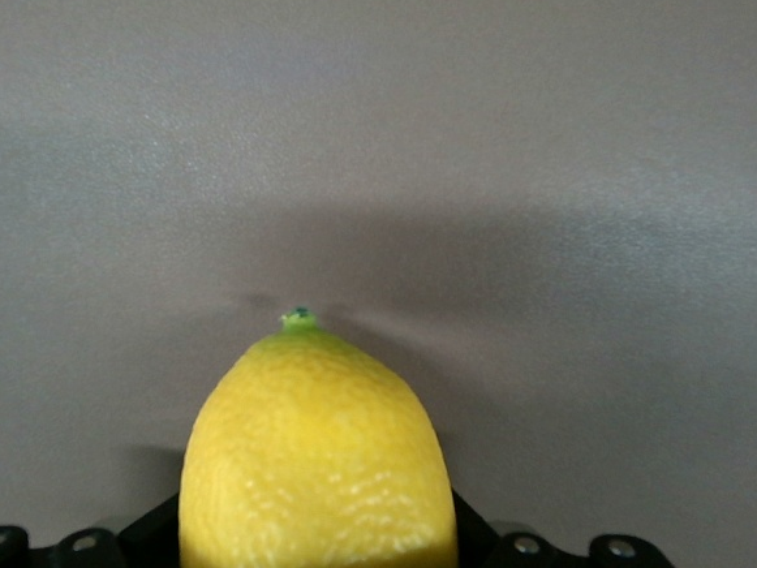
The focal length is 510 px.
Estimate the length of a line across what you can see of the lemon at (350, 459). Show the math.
True span ≈ 5.8 cm
Edges: (185, 459), (442, 459)
Span in pixels = 442 - 185 = 257 px
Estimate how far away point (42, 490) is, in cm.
15.7
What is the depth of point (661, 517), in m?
0.163
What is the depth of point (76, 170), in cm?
14.1
